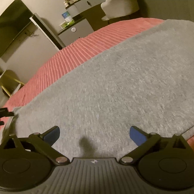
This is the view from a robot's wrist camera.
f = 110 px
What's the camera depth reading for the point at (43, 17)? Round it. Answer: 131 cm
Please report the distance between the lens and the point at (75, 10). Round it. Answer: 113 cm
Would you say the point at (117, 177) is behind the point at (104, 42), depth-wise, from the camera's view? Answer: no
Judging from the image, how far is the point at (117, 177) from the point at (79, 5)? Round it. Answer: 162 cm
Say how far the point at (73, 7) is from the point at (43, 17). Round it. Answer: 60 cm
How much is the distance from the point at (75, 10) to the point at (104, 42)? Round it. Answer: 116 cm
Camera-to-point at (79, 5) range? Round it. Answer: 108 cm
